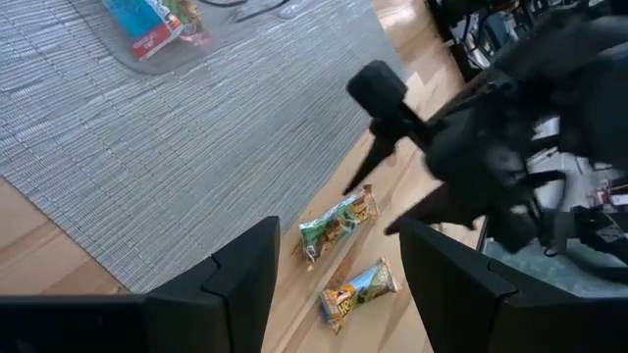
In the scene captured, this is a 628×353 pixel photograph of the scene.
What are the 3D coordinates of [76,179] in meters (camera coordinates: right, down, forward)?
(-0.149, 0.000, 0.195)

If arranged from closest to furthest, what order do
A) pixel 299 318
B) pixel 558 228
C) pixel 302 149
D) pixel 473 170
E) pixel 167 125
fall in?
pixel 473 170, pixel 167 125, pixel 299 318, pixel 302 149, pixel 558 228

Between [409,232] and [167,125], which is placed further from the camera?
[167,125]

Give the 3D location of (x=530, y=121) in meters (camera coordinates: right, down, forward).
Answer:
(0.147, -0.040, 0.216)

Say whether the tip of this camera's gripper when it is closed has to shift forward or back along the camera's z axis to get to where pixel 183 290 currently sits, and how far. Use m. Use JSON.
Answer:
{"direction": "back", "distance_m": 0.050}

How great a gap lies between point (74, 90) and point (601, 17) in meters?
0.333

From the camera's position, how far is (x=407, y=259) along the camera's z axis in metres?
0.098

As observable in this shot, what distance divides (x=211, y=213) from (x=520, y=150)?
225mm

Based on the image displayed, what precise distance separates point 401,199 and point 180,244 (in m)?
0.299

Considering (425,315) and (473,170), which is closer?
(425,315)

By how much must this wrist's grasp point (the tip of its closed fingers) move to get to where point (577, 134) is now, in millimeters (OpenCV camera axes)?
(137, -44, 67)

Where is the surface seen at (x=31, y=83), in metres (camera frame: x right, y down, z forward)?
(-0.172, -0.058, 0.190)

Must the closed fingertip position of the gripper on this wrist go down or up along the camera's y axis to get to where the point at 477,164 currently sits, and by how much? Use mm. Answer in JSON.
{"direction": "up", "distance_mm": 28}

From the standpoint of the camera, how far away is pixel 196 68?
0.267m

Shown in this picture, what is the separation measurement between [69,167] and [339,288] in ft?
0.786

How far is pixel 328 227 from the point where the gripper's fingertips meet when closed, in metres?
0.207

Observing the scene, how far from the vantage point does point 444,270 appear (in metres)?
0.077

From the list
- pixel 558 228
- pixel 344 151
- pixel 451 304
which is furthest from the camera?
pixel 558 228

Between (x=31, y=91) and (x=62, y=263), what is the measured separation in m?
0.105

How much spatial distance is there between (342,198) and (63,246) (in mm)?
248

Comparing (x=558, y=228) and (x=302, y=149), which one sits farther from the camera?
(x=558, y=228)

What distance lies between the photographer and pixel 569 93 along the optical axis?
0.573ft

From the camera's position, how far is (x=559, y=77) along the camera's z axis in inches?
7.19

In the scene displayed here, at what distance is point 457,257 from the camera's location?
0.076 meters

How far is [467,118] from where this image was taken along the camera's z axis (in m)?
0.225

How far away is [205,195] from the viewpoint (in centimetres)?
25.0

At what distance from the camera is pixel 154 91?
0.785 ft
